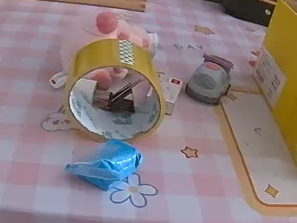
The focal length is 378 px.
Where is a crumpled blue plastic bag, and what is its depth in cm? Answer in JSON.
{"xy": [104, 165], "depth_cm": 28.9}
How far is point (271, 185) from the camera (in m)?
0.349
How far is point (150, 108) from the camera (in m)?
0.362
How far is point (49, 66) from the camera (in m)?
0.428
